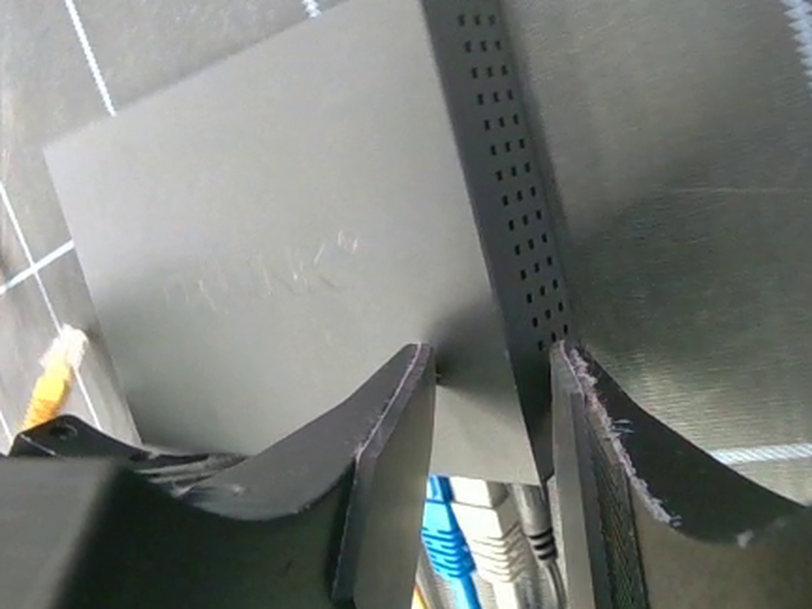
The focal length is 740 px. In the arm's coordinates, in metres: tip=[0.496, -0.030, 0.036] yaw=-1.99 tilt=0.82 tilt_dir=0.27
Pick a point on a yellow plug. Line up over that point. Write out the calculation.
Yellow plug: pixel (61, 361)
Where the gripper would land: (490, 360)
Error right in the picture ≈ -0.234 m
Error up in the picture ≈ -0.063 m
Picture right, in the arm's axes = (cos(yaw), sin(yaw)) = (cos(-1.99), sin(-1.99)) = (-0.407, -0.913)
Picture up, in the arm's axes = (-sin(yaw), cos(yaw)) = (0.913, -0.407)
Move = error right × picture right + error up × picture up = -0.234 × (-0.407, -0.913) + (-0.063) × (0.913, -0.407) = (0.038, 0.239) m
Goal = tip + move = (0.496, -0.030) + (0.038, 0.239) = (0.534, 0.209) m
Length of the move = √(0.038² + 0.239²) = 0.242 m
Lined up already (within 0.02 m)? 0.242 ≥ 0.02, so no
